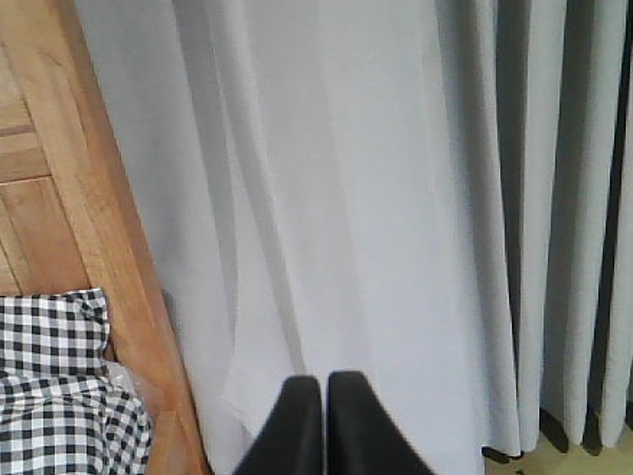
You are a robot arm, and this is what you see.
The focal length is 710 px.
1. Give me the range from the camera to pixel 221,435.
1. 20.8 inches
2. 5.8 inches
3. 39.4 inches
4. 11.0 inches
3. 39.4 inches
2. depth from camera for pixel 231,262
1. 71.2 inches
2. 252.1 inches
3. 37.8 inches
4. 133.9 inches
3. 37.8 inches
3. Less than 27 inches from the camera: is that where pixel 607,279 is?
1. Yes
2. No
2. No
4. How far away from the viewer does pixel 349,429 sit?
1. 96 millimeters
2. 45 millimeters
1. 96 millimeters
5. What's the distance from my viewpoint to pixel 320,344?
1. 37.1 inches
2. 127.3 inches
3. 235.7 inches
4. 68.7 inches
1. 37.1 inches
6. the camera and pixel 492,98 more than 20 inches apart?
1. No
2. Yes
2. Yes
